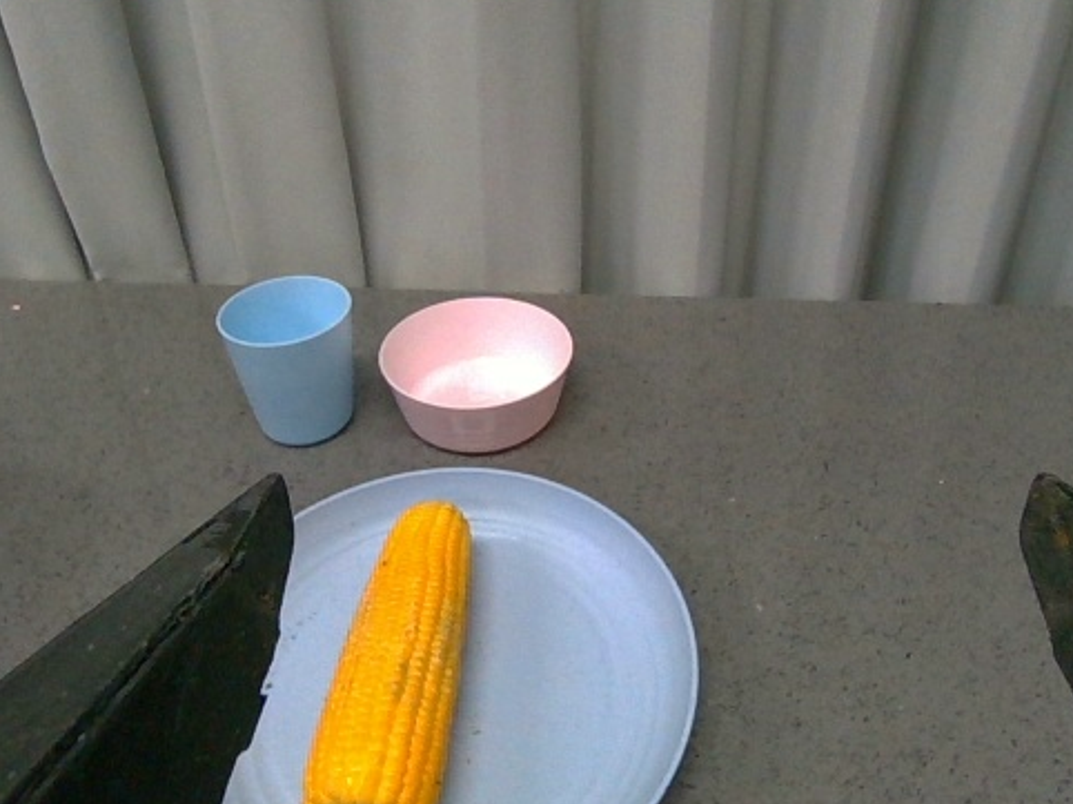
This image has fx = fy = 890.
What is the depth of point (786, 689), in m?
0.393
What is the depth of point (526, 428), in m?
0.530
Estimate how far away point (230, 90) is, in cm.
61.1
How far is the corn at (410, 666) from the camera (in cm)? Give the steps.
Actual span ≈ 4.8 cm
Edge pixels: (342, 655), (458, 674)
Span in the image = √((458 - 342)² + (674 - 655)²) = 118 px
Distance = focal length · actual span / span in the image = 890 · 4.8 / 118 = 36.2 cm
